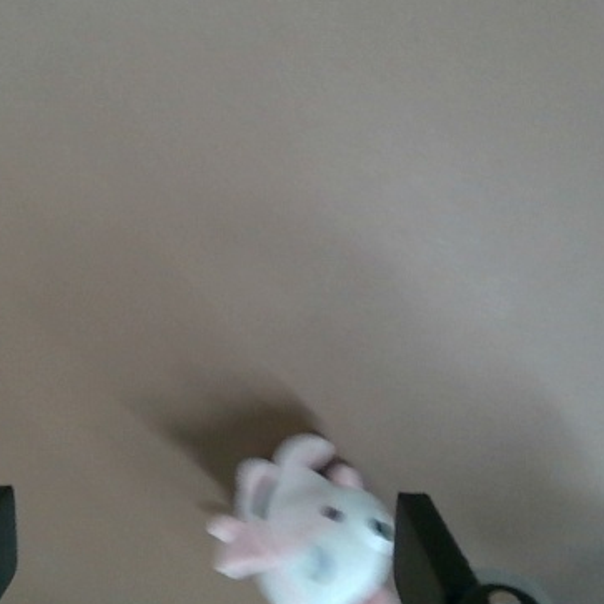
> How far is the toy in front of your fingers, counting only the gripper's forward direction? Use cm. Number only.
35
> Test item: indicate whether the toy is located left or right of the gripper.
right
